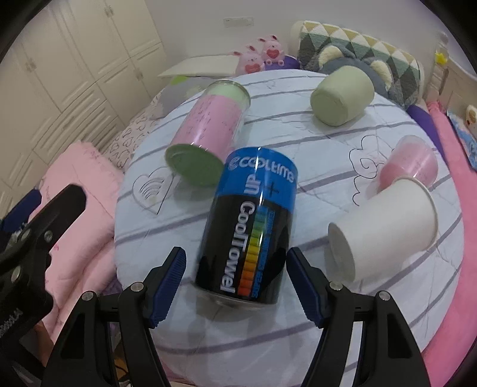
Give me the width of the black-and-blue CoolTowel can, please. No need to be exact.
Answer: 2 inches
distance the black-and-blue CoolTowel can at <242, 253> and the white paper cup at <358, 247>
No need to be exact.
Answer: 3 inches
